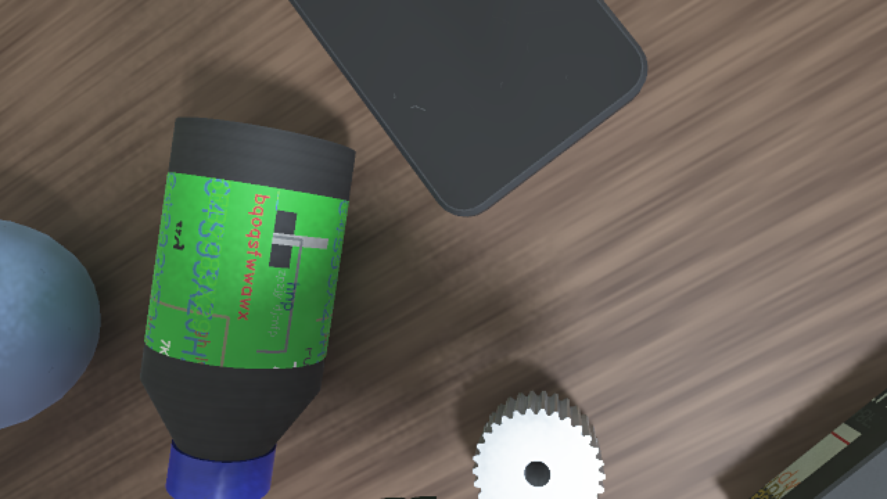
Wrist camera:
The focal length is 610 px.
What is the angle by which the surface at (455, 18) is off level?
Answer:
About 0°.
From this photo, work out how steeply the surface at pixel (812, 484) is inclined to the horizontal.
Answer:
About 90°.
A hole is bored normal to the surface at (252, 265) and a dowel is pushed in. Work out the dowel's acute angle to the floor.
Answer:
About 61°.
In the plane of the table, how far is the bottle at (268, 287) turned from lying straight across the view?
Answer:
About 81°.
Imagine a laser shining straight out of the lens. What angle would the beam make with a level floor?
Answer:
About 80°.
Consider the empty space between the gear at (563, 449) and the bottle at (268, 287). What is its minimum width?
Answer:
About 1.9 inches.
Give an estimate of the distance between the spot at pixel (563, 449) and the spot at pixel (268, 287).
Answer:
About 3.6 inches.
